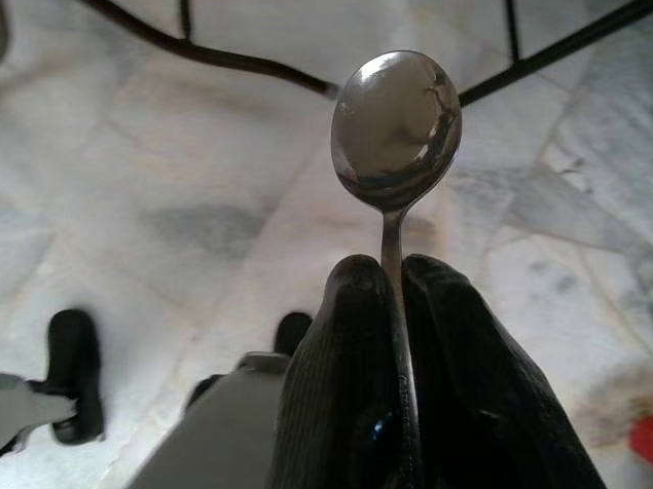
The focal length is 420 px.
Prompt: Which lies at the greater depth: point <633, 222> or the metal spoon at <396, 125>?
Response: point <633, 222>

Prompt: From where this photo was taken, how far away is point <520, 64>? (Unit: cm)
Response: ~50.8 centimeters

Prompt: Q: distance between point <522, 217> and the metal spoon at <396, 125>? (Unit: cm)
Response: ~63.2 centimeters

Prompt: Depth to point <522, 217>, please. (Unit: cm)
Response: ~67.3 centimeters

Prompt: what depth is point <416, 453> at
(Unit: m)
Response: ~0.063 meters

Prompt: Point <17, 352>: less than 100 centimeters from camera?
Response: yes

